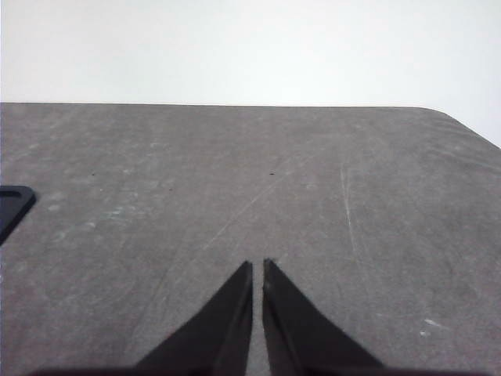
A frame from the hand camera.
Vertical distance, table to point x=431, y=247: 0 cm
